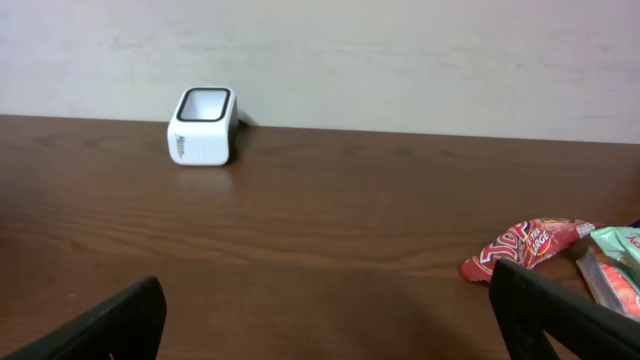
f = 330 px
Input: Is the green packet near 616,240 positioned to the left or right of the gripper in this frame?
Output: right
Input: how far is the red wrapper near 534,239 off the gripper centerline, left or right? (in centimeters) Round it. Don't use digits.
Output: right: twenty-two centimetres
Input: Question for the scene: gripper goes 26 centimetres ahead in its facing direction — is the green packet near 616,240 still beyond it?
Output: nope
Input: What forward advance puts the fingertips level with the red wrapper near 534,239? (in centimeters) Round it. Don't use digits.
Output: twenty centimetres
